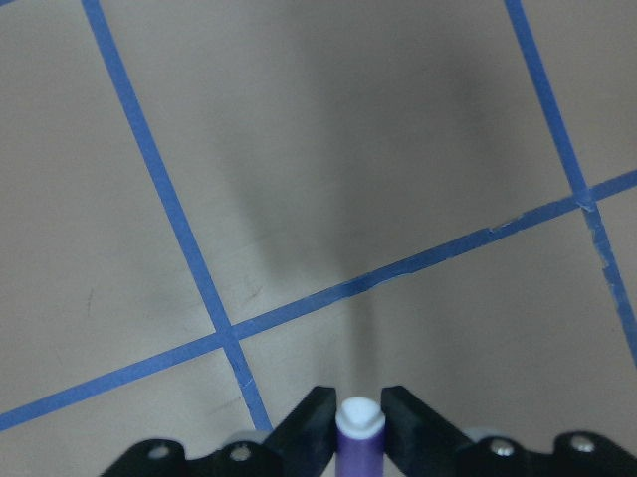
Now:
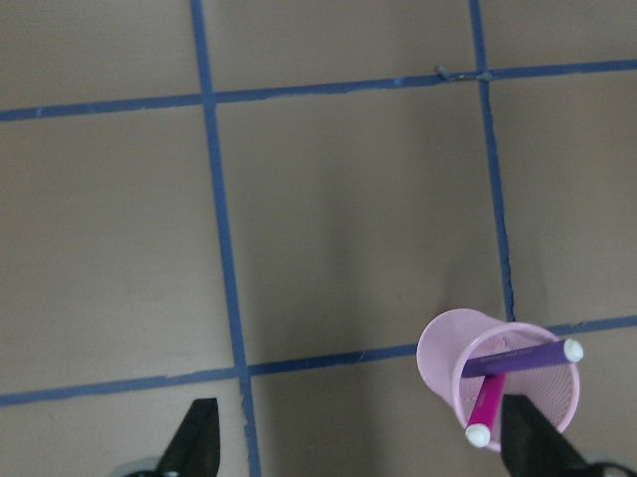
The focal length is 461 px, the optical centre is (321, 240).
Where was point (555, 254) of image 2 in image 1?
out of view
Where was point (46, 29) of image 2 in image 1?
out of view
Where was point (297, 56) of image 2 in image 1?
out of view
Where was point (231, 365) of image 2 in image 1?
[570, 189]
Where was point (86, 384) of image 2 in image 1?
[390, 259]
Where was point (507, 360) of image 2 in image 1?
out of view
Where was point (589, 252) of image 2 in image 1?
out of view
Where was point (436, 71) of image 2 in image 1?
out of view
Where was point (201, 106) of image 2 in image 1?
out of view
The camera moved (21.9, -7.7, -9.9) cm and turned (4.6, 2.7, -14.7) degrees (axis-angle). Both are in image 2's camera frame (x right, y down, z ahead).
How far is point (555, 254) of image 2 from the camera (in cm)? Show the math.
Same point in image 1: out of view, so can't triangulate
Depth by eye ≈ 41.9 cm
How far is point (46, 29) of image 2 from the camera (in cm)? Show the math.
Same point in image 1: out of view, so can't triangulate
Depth by eye ≈ 38.8 cm
